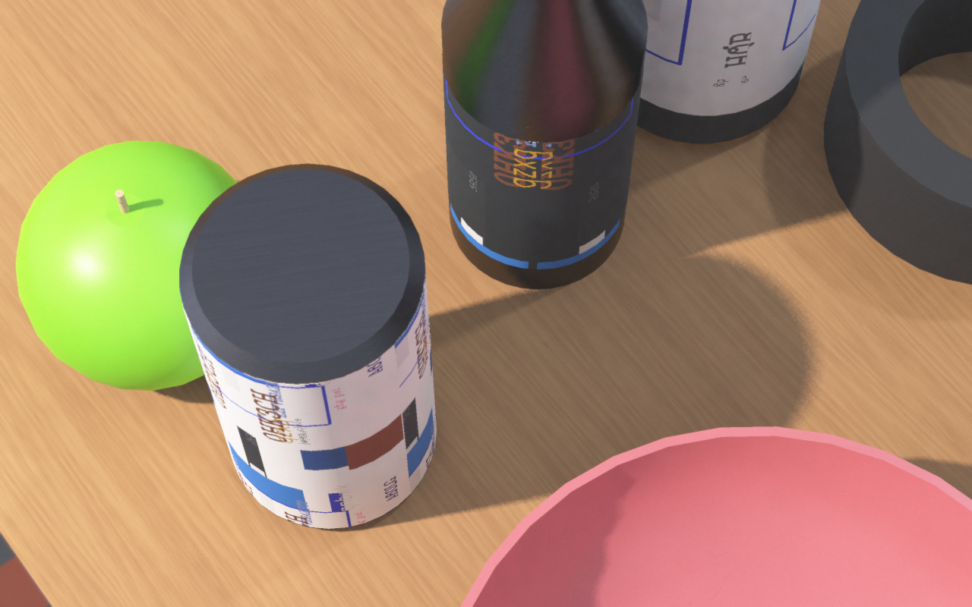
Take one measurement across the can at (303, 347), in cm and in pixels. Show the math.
Physical size ≈ 6.5 cm
Edge pixels: (198, 355), (430, 338)
Size in the image = √((430 - 198)² + (355 - 338)²) = 233 px
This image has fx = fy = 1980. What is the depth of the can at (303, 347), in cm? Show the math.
Distance from the camera = focal length · physical size / size in the image = 1980 · 6.5 / 233 = 55.2 cm
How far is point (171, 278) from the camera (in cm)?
58.7
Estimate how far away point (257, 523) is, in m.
0.623
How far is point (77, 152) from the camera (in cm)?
68.3
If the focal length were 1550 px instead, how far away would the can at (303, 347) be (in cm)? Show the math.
Distance from the camera = focal length · physical size / size in the image = 1550 · 6.5 / 233 = 43.2 cm
